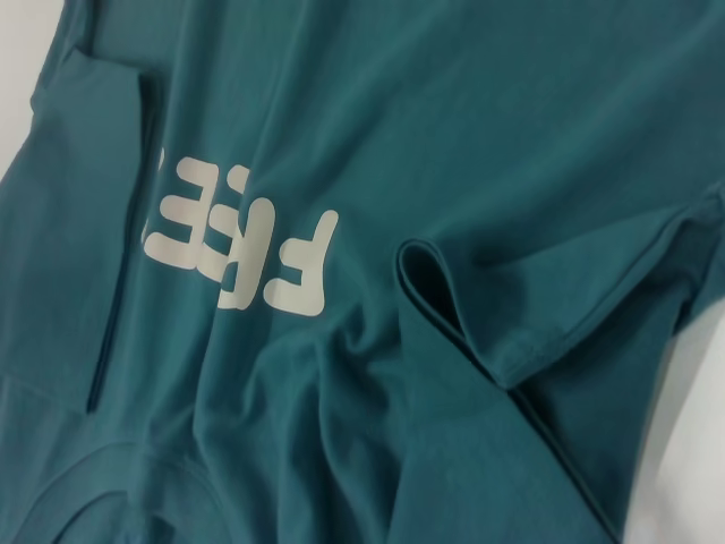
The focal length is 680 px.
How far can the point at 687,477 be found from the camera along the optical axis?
0.692ft

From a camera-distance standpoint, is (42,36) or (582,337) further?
(42,36)

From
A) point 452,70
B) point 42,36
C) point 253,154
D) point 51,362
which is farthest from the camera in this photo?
point 42,36

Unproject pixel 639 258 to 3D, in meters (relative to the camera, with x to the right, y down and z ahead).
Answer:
(0.086, -0.005, 0.219)

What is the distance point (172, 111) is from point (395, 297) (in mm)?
175

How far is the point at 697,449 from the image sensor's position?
210 millimetres

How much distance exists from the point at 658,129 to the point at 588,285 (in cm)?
5.4

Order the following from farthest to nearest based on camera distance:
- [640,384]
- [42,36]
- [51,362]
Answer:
1. [42,36]
2. [51,362]
3. [640,384]

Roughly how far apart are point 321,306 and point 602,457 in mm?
125

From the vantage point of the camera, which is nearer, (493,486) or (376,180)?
(493,486)

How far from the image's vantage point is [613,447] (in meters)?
0.214

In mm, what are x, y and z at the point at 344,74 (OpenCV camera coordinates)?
(-11, -88, 302)

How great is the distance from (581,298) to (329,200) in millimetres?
119

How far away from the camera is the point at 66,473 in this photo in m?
0.372

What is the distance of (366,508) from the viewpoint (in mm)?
252

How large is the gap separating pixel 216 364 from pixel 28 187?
202mm

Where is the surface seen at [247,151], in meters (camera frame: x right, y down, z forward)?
(-0.058, -0.059, 0.330)

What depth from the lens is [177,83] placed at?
359mm

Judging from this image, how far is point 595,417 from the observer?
0.218 meters

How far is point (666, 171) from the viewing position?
8.62 inches

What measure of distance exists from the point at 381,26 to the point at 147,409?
210mm

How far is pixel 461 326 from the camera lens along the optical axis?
242 mm

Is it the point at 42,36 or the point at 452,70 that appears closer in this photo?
the point at 452,70
